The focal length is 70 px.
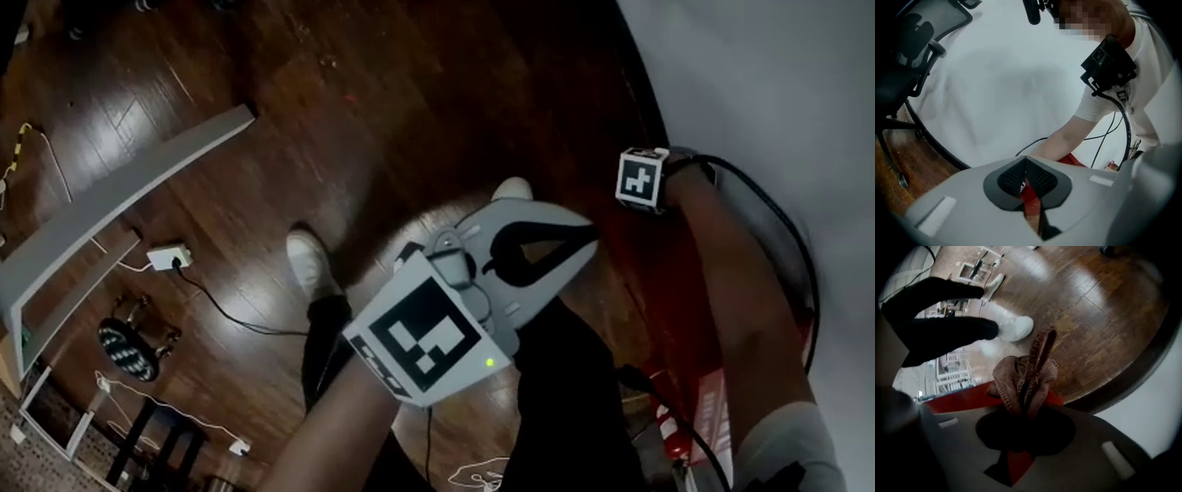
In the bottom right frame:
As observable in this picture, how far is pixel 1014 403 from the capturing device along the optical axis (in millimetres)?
84

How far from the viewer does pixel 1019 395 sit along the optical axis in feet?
0.298

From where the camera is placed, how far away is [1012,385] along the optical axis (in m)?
0.094

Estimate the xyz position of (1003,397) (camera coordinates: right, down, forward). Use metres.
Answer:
(-0.033, 0.038, 0.086)

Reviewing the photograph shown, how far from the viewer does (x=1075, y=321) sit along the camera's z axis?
0.583 feet

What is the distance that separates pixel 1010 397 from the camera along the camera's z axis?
0.087 metres

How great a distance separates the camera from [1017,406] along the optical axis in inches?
3.30

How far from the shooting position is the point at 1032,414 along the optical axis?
0.081 metres

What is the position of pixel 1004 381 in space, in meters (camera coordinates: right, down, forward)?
(-0.033, 0.019, 0.095)

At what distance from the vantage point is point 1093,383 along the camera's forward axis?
0.568 feet

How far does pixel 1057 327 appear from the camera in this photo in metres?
0.215
